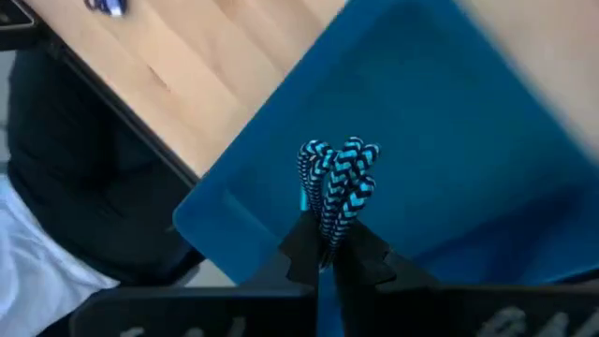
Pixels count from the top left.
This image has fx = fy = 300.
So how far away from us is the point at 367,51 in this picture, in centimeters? roughly 20.5 cm
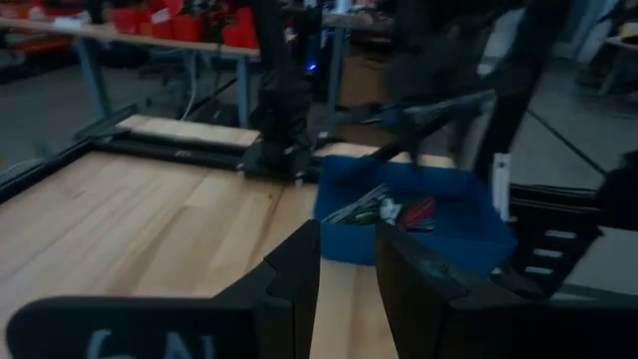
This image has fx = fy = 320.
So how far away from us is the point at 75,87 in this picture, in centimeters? roughly 333.1 cm
